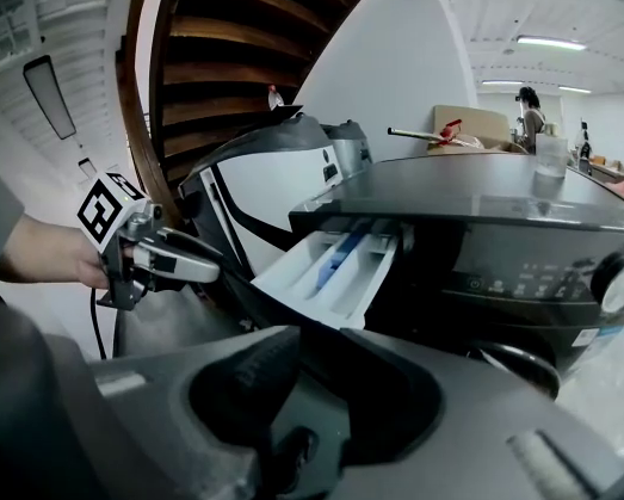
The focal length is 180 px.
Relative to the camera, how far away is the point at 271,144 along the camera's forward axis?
48.4cm

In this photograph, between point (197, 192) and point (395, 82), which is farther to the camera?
point (395, 82)

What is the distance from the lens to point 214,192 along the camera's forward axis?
0.61 meters

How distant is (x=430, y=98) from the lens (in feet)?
3.15

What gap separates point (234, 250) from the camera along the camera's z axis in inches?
28.39

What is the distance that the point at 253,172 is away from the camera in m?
0.52

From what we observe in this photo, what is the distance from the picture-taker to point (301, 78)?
1.27m

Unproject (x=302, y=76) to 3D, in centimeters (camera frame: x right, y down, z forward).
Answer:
(-10.5, -160.6, 126.3)

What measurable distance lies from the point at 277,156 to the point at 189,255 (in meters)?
0.41

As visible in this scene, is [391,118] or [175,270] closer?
[175,270]

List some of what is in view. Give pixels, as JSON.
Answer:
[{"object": "drawer", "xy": [331, 269]}]

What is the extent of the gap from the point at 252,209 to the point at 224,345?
57.2 centimetres

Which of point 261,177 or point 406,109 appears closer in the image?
point 261,177

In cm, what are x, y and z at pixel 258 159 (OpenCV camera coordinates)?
(-16.3, -27.1, 49.3)

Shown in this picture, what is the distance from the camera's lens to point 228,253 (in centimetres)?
75.4

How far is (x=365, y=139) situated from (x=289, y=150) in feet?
3.31

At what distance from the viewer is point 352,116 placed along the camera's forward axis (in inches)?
52.73

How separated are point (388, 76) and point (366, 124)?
1.458 feet
